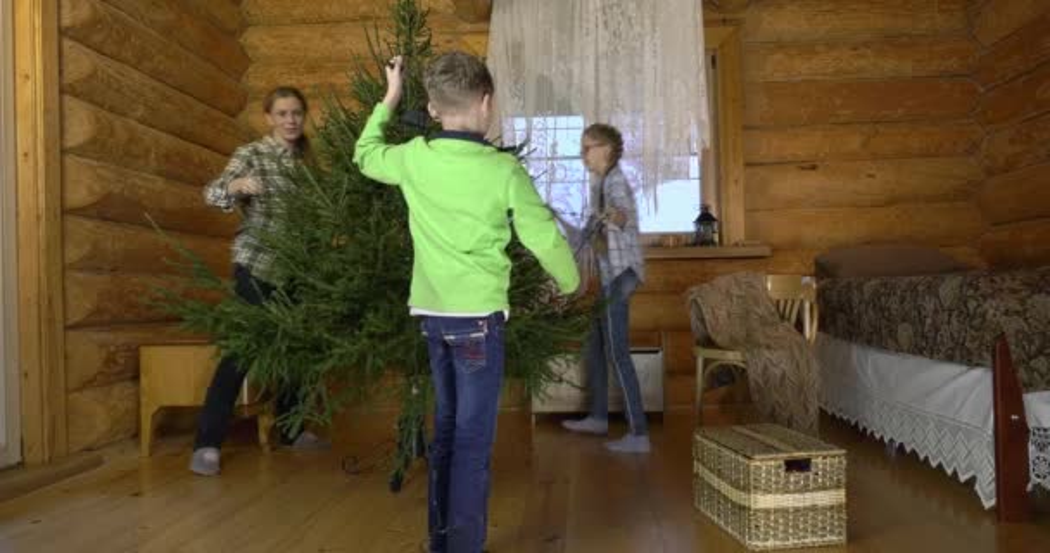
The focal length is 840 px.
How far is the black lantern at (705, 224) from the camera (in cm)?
489.5
